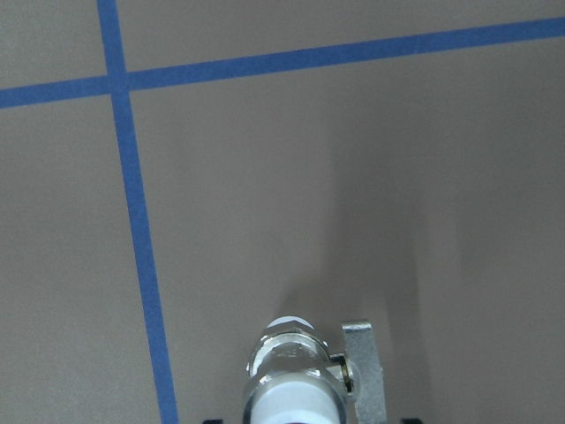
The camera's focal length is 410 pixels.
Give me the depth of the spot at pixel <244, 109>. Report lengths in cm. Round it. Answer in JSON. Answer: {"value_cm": 22}
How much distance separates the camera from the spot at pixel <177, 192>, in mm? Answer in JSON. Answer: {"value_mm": 225}
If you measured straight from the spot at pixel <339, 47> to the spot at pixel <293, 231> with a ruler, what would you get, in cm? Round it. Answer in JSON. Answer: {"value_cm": 10}
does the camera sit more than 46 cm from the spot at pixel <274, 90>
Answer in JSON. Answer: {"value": false}
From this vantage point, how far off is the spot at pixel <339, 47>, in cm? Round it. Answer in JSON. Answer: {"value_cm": 22}
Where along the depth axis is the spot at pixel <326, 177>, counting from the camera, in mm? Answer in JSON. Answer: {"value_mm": 226}
